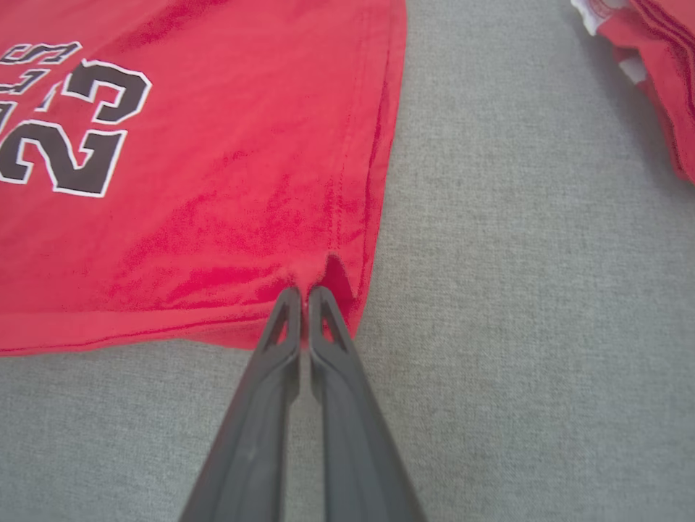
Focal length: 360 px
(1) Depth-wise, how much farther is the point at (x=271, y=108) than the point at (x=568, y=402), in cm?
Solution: 5.9 cm
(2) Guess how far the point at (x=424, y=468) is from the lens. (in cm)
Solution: 14.4 cm
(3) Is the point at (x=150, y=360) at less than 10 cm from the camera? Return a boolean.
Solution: false
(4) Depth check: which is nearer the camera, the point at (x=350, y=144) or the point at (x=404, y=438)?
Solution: the point at (x=404, y=438)
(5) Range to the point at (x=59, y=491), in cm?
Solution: 14.1 cm
